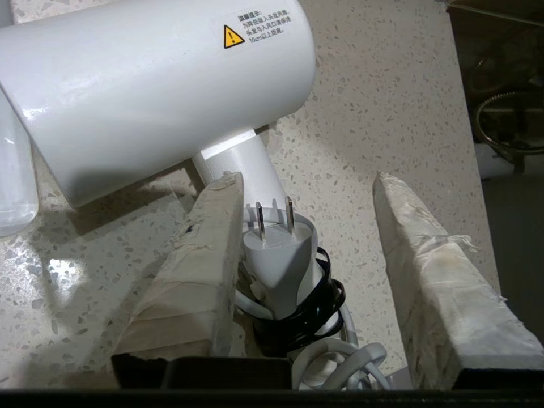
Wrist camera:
Less than 0.2 metres between the lens and the hair dryer at pixel (141, 85)? Reply YES or NO.

YES

Please report the distance between the lens and point (408, 47). (in metres)

about 0.288 metres

Depth check: which is nearer the camera, point (412, 50) or point (79, 32)?

point (79, 32)

When you look at this photo, can you tell me which of the two, point (338, 172) or point (7, 254), is positioned farther away from the camera that took it?

point (338, 172)

Depth order question: does point (233, 129) come after point (372, 105) going away from the camera? Reply YES or NO.

NO

How far apart, point to point, are the hair dryer at pixel (141, 85) and point (7, 254)? (in metres)

about 0.099 metres

